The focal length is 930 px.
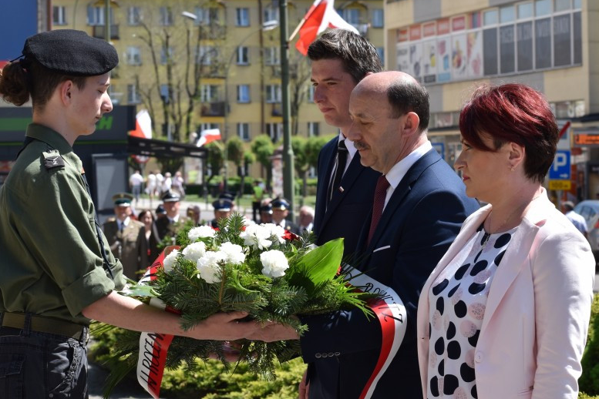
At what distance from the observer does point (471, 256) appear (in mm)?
3010

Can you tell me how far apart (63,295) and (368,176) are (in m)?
1.35

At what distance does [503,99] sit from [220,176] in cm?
6767

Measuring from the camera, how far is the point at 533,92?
2.95m

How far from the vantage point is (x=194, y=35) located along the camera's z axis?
7477 centimetres

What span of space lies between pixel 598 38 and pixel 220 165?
3683cm

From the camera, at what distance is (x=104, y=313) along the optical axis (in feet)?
10.4

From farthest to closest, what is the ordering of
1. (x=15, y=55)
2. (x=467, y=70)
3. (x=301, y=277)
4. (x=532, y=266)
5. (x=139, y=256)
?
(x=467, y=70)
(x=15, y=55)
(x=139, y=256)
(x=301, y=277)
(x=532, y=266)

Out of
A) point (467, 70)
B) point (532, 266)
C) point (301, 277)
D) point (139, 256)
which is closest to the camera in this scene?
point (532, 266)

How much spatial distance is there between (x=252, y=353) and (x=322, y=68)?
134 cm

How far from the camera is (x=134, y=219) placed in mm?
14864

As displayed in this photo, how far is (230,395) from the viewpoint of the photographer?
7730 mm

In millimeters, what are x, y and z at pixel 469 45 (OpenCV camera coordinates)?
(8112, -7393, 44381)

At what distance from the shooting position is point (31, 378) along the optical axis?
3145mm

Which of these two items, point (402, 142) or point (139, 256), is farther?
point (139, 256)

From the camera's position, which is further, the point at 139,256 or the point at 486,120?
the point at 139,256

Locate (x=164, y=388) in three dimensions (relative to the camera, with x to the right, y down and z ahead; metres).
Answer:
(-1.29, 1.81, 8.88)

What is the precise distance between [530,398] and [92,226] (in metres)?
1.57

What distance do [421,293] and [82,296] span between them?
1129mm

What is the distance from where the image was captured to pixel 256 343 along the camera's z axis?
3.46 m

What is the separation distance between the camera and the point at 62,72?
3270mm

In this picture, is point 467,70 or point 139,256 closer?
point 139,256

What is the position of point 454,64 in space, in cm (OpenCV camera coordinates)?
(755, -659, 4523)
